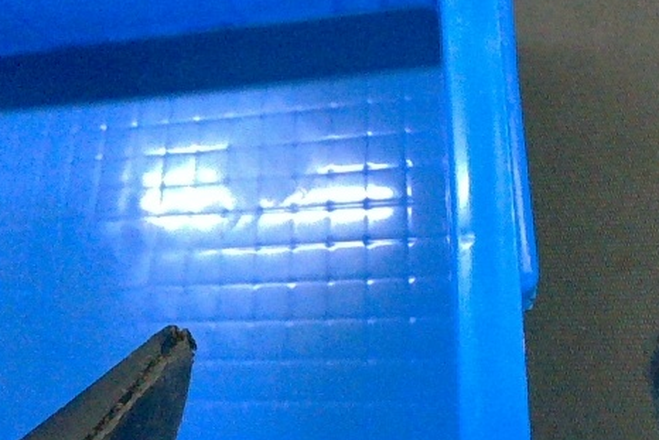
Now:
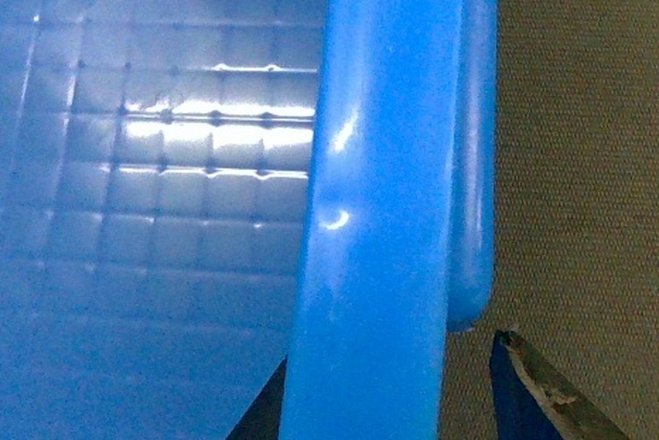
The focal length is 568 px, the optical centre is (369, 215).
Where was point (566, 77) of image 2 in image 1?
[602, 153]
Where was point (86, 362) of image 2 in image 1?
[258, 394]
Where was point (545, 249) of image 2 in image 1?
[601, 286]
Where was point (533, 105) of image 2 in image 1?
[578, 176]
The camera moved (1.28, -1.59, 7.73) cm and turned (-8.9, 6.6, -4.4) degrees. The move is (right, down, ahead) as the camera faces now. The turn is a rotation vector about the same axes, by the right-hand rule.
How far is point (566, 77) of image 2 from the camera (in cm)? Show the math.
In image 1: (602, 153)
Lens distortion: small
Without the rotation = (602, 153) rotated by (8.9, -6.6, 4.4) degrees = (541, 81)
Shift in x = 541 − 566 = -25 px
Pixels from centre = 541 − 369 = 172 px
Depth = (focal length × move right − pixels from centre × move ahead) / shift = (568 × 1.28 − 172 × 7.73) / (-25) = (727.04 − 1329.56) / (-25) = -602.52 / (-25) = 24.1 cm
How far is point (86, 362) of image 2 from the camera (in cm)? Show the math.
In image 1: (258, 394)
Lens distortion: small
Without the rotation = (258, 394) rotated by (8.9, -6.6, 4.4) degrees = (183, 293)
Shift in x = 183 − 86 = 97 px
Pixels from centre = 183 − 369 = -186 px
Depth = (focal length × move right − pixels from centre × move ahead) / shift = (568 × 1.28 − (-186) × 7.73) / 97 = (727.04 − (-1437.78)) / 97 = 2164.82 / 97 = 22.3 cm
